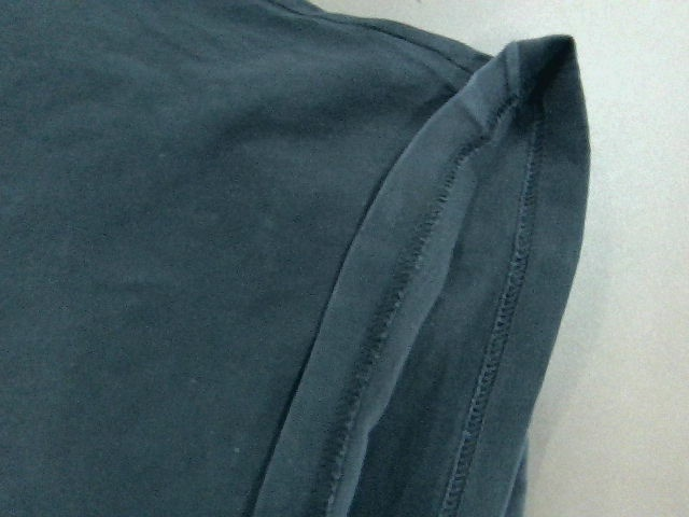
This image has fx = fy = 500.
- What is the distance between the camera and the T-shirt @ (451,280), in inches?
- Roughly 6.6in
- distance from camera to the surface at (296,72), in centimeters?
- Roughly 18.3cm
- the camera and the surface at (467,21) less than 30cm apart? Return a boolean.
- True
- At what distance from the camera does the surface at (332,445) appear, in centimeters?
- Roughly 15.3cm
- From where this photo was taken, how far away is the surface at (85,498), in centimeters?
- Roughly 14.8cm
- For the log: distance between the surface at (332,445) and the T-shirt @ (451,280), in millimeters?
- Roughly 65mm
